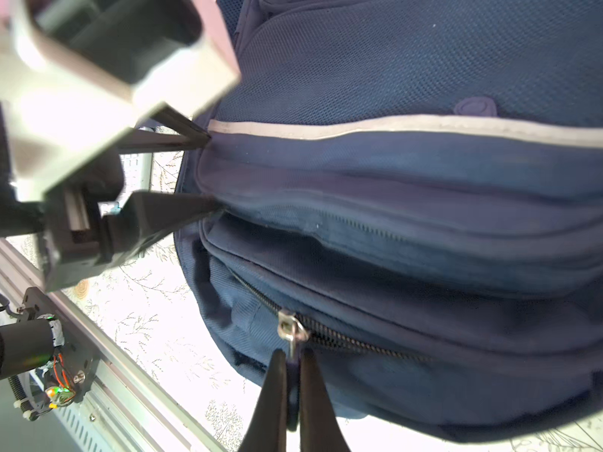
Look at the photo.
[request] What's the range from the camera to point (113, 83)?
a: 4 cm
b: 7 cm
[reply] b: 7 cm
[request] What's the range from the camera to point (537, 78)?
a: 18 cm
b: 4 cm
c: 36 cm
d: 8 cm
[reply] d: 8 cm
[request] What's the range from the camera to point (273, 405)?
a: 4 cm
b: 7 cm
[reply] b: 7 cm
[request] What's the range from the camera to point (309, 313)?
a: 11 cm
b: 3 cm
c: 6 cm
[reply] a: 11 cm
[request] What's the range from the camera to point (51, 295)?
a: 77 cm
b: 39 cm
[reply] b: 39 cm
[request] What's the range from the camera to point (438, 128)?
a: 9 cm
b: 5 cm
c: 2 cm
[reply] a: 9 cm
[request] what is distance of point (336, 88) to the camera
a: 2 cm
b: 11 cm
c: 5 cm
d: 25 cm
[reply] b: 11 cm
